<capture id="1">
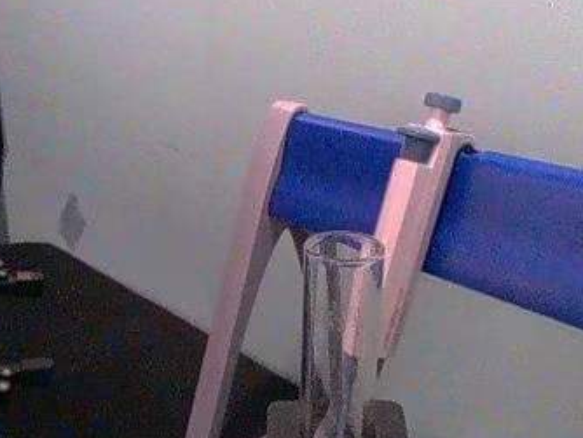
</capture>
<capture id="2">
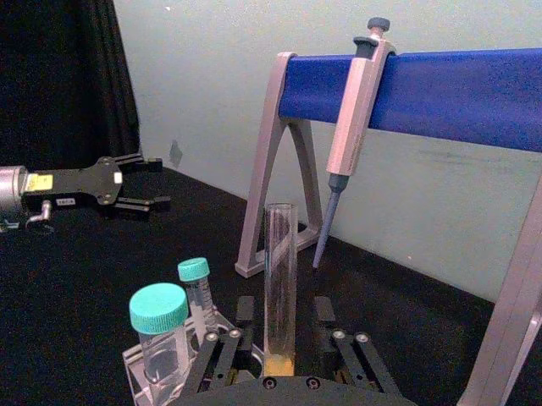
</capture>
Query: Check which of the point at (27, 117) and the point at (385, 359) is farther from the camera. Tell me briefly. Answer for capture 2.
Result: The farther one is the point at (27, 117).
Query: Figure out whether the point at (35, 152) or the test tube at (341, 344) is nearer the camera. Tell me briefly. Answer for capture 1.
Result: I'd say the test tube at (341, 344).
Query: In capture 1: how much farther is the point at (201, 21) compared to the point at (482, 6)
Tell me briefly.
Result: Something like 8.1 inches.
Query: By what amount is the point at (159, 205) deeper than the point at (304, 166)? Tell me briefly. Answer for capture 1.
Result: Close to 13.0 inches.
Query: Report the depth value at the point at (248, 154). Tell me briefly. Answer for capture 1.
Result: The depth is 25.0 inches.
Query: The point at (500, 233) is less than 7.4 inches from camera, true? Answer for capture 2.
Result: No.
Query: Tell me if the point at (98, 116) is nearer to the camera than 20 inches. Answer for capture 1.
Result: No.
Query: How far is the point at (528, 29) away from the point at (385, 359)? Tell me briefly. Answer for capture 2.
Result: That's roughly 13.1 inches.
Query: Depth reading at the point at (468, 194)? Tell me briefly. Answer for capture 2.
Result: Estimated at 14.9 inches.
